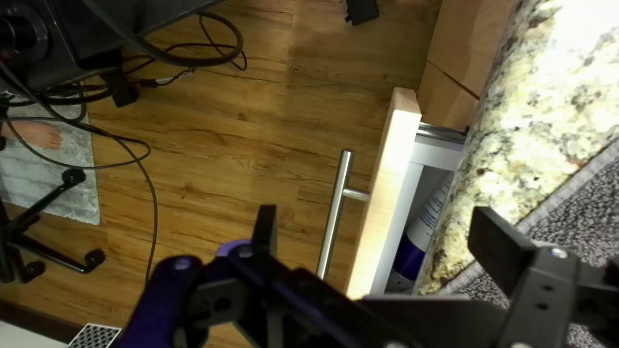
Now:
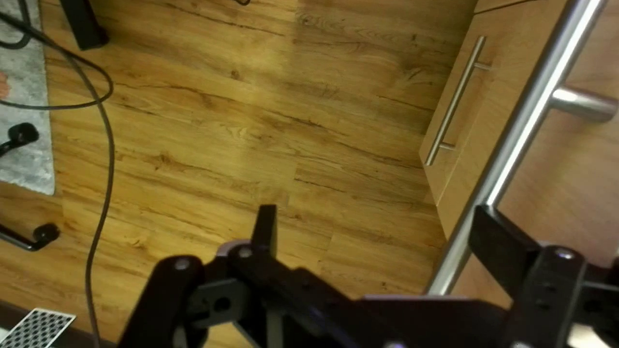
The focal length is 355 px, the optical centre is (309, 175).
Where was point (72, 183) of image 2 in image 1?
[114, 214]
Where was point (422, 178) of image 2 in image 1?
hidden
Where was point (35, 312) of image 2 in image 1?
[87, 326]
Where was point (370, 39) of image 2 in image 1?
[349, 80]
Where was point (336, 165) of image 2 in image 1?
[331, 185]
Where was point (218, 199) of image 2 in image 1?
[235, 220]
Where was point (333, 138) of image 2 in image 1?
[327, 163]
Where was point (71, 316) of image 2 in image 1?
[118, 328]
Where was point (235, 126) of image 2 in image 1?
[245, 158]
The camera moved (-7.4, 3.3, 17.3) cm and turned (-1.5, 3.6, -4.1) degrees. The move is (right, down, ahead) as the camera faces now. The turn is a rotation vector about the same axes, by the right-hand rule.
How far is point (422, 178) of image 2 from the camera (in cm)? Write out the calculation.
Same point in image 1: hidden, so can't triangulate
Depth ≈ 94.4 cm
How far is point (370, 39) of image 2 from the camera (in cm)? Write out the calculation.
Same point in image 1: (349, 80)
Lens distortion: small
Without the rotation = (349, 80) rotated by (1.5, -3.6, 4.1) degrees = (334, 73)
Shift in x = 334 - 370 = -36 px
Pixels from centre = 334 - 309 = 25 px
Depth = (focal length × move right - pixels from centre × move ahead) / shift = (355 × (-7.4) - 25 × 17.3) / (-36) = (-2627 - 432.5) / (-36) = -3059.5 / (-36) = 85.0 cm
